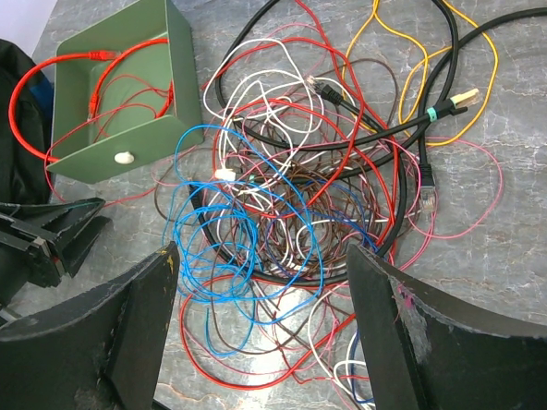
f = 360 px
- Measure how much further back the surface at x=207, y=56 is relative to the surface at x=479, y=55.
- About 4.8 inches further away.
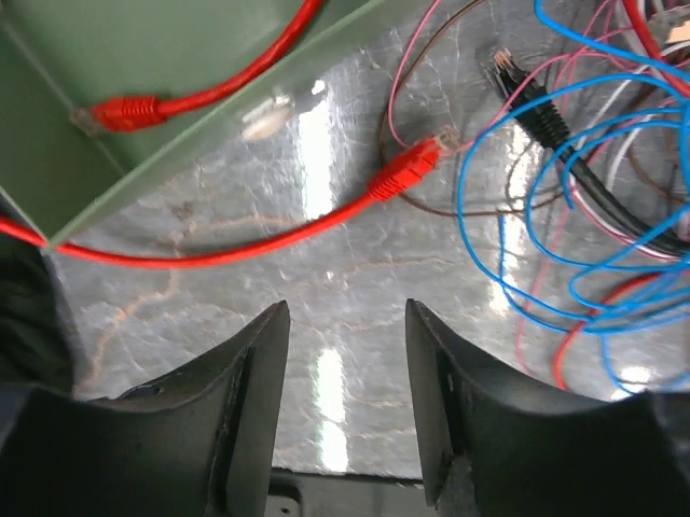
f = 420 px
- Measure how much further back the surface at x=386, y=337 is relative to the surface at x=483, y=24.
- About 2.8 inches further away.
